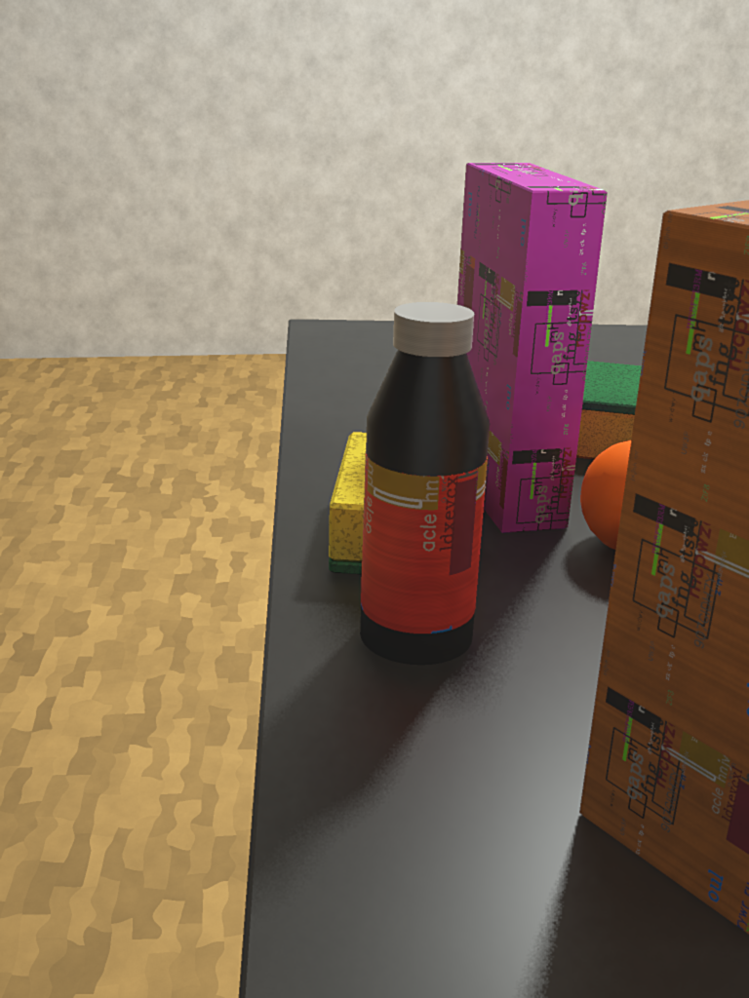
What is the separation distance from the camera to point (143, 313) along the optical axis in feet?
10.26

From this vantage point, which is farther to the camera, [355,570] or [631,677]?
[355,570]

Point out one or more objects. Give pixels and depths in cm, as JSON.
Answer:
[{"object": "bottle", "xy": [424, 491], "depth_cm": 40.7}]

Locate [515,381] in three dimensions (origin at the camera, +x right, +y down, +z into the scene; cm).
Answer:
(6.8, -5.7, 51.9)

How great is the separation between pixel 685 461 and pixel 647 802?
0.11 metres

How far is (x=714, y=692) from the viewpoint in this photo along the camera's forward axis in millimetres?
302

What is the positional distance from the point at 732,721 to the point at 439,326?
17.2 centimetres

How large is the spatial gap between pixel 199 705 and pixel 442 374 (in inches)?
50.37

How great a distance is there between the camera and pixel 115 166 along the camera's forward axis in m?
2.95

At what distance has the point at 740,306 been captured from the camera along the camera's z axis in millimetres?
267

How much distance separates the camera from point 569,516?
1.831ft

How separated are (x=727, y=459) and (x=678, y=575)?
0.128 ft

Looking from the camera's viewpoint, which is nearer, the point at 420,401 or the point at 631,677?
the point at 631,677

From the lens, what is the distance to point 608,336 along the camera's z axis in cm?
90.7

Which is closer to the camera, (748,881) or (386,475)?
(748,881)

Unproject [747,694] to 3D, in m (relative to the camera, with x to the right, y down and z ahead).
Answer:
(0.102, 0.053, 0.293)

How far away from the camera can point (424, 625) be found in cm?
43.1

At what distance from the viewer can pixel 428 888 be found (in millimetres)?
327
